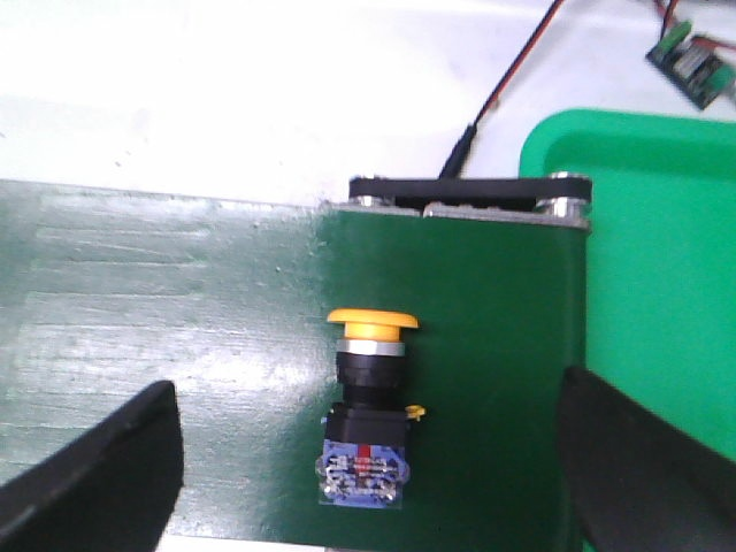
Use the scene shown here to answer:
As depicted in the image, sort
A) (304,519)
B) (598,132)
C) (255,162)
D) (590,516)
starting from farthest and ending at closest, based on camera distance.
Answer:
1. (255,162)
2. (598,132)
3. (304,519)
4. (590,516)

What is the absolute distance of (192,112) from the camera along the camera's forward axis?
341mm

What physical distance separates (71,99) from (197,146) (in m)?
0.080

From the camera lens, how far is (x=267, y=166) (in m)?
0.336

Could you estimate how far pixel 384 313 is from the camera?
0.782 feet

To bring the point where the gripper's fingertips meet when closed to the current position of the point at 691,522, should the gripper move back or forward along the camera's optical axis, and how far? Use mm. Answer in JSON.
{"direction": "back", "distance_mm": 44}

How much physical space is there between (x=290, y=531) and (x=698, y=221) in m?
0.284

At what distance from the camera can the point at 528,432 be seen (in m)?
0.246

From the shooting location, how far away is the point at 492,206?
27.9 cm

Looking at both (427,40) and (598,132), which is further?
(427,40)

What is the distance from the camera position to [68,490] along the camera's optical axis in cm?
7.5

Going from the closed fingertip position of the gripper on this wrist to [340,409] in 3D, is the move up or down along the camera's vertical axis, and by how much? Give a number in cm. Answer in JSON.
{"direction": "down", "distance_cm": 2.6}

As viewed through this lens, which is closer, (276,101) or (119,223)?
(119,223)

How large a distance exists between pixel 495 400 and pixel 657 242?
0.526ft

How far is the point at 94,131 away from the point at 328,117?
0.137 m

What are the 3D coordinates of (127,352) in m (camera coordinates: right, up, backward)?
(-0.102, -0.039, -0.246)

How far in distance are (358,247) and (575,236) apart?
0.101m

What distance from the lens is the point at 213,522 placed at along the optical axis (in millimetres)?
236

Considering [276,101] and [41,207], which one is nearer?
[41,207]

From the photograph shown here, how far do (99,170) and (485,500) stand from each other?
0.889ft

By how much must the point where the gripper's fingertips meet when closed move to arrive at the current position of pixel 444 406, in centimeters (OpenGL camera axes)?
(3.2, -3.1, -13.0)

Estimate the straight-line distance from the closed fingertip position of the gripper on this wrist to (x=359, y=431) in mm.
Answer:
106

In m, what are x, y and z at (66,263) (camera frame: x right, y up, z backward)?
(-0.131, -0.001, -0.252)

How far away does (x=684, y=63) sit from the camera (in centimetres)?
34.9

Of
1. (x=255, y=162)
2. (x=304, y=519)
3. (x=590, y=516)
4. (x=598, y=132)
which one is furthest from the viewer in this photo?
(x=255, y=162)

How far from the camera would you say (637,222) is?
0.336 meters

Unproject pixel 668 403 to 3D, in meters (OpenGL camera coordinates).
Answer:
(0.168, -0.078, -0.316)
